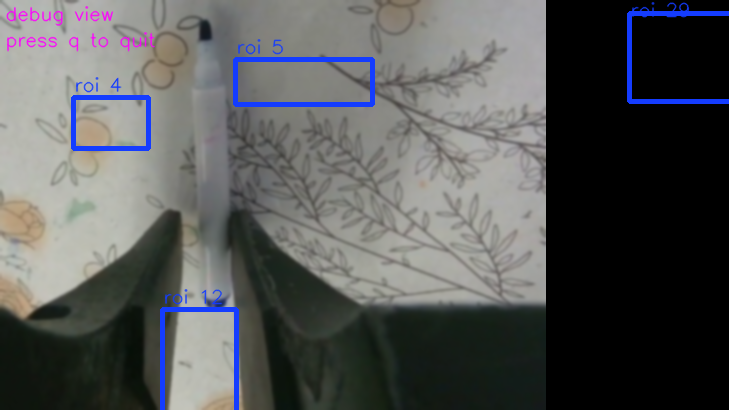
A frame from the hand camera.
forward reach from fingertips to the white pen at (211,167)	0.7cm
